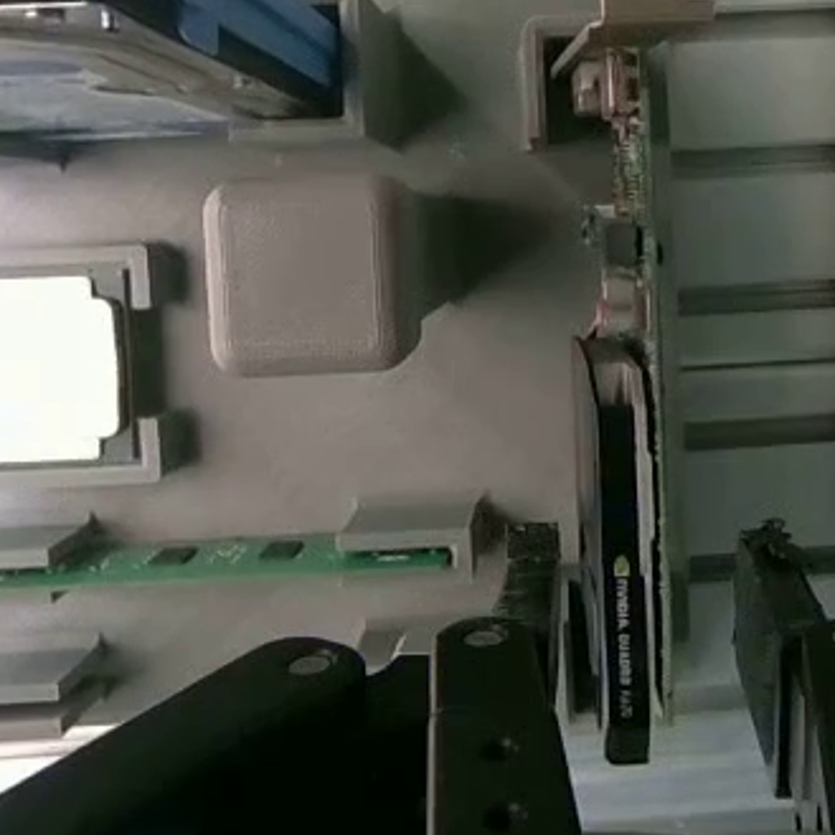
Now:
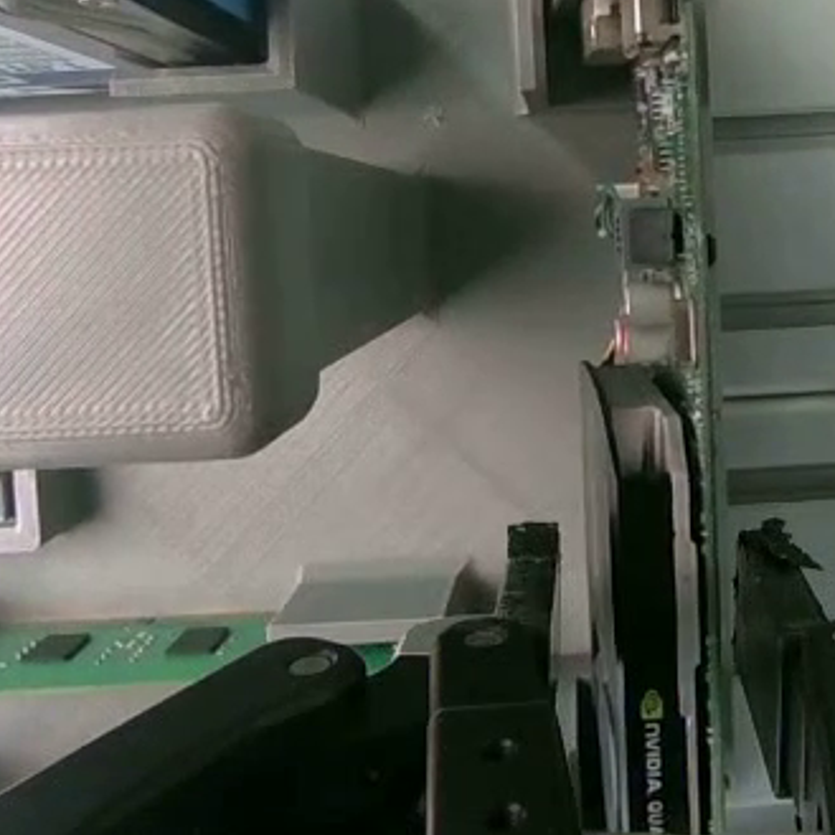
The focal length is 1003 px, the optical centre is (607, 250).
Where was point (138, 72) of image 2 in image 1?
[249, 123]
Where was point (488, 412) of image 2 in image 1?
[500, 378]
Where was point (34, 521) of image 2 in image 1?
[156, 460]
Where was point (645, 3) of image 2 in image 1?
[616, 86]
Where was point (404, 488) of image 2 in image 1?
[435, 436]
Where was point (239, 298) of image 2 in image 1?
[388, 282]
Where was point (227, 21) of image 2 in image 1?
[315, 88]
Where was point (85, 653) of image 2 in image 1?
[196, 558]
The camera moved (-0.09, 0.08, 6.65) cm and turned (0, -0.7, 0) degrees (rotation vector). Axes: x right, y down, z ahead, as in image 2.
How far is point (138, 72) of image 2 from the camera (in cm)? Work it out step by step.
In image 1: (249, 123)
Lens distortion: small
With the camera's turn undone = (249, 123) rotated by (0, 0.7, 0) degrees = (263, 124)
Disparity in x = 263 - 138 = 125 px
Pixels from centre = 263 - 607 = -344 px
Depth = (focal length × move right - pixels from centre × move ahead) / disparity = (1003 × (-0.09) - (-344) × 6.65) / 125 = (-90.27 - (-2287.6)) / 125 = 2197.33 / 125 = 17.6 cm
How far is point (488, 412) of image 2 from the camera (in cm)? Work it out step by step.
In image 1: (500, 378)
Lens distortion: small
With the camera's turn undone = (500, 378) rotated by (0, 0.7, 0) degrees = (512, 378)
Disparity in y = 378 - 412 = -34 px
Pixels from centre = 378 - 250 = 128 px
Depth = (focal length × move down - pixels from centre × move ahead) / disparity = (1003 × 0.08 - 128 × 6.65) / (-34) = (80.24 - 851.2) / (-34) = -770.96 / (-34) = 22.7 cm
